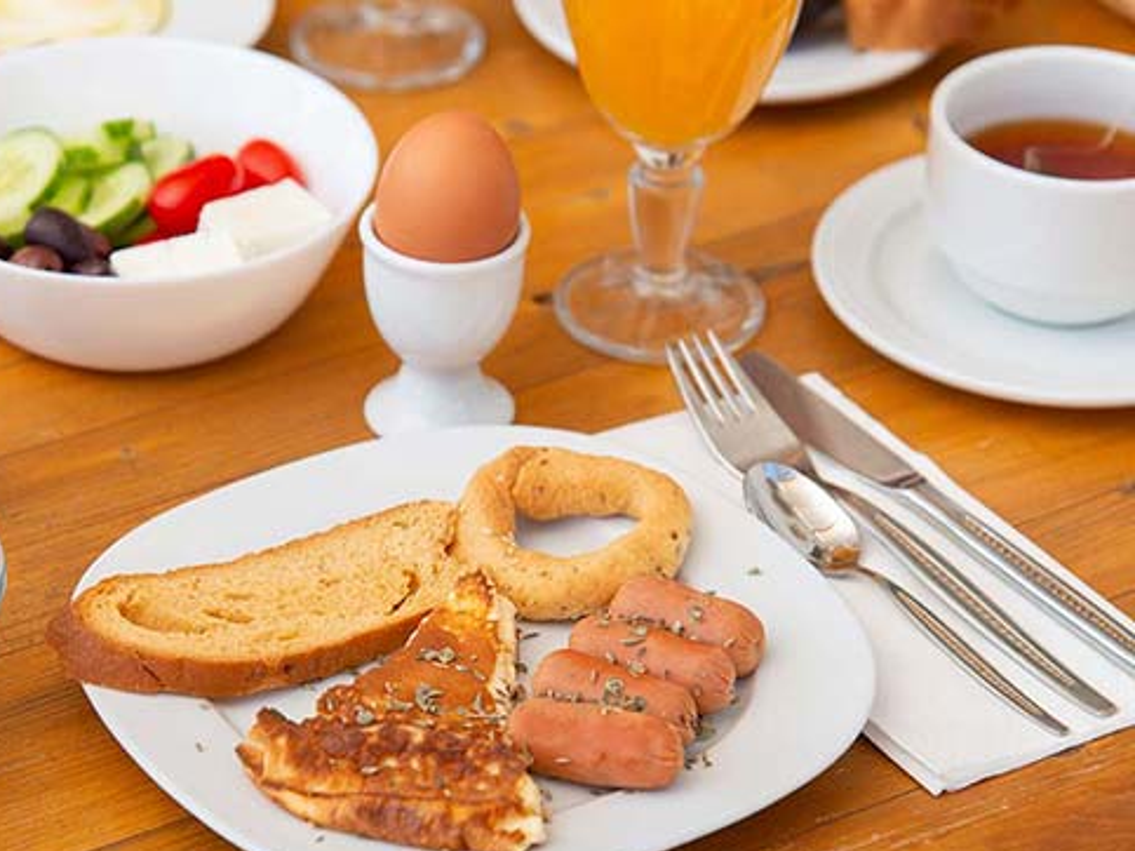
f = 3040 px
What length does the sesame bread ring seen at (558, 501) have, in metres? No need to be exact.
0.08
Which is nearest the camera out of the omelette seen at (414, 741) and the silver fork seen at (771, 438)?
omelette
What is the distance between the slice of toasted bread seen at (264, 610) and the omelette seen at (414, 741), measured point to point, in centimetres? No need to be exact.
9
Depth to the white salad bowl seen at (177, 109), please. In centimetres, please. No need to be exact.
120
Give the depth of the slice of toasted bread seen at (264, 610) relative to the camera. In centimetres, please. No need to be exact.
96
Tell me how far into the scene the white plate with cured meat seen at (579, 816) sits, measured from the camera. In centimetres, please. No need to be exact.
89
